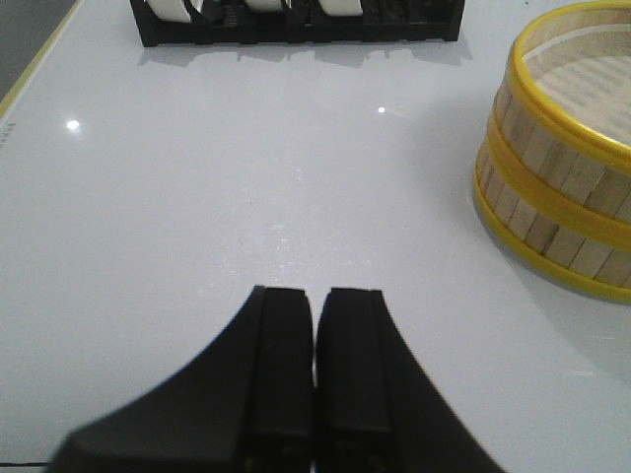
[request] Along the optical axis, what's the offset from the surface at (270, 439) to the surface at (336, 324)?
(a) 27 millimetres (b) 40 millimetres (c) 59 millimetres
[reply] a
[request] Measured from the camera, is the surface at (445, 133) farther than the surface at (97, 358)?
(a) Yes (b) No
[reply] a
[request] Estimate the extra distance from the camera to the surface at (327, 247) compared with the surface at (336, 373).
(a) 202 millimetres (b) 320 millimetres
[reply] b
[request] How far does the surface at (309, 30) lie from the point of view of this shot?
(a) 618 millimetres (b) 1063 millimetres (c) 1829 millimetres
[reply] a
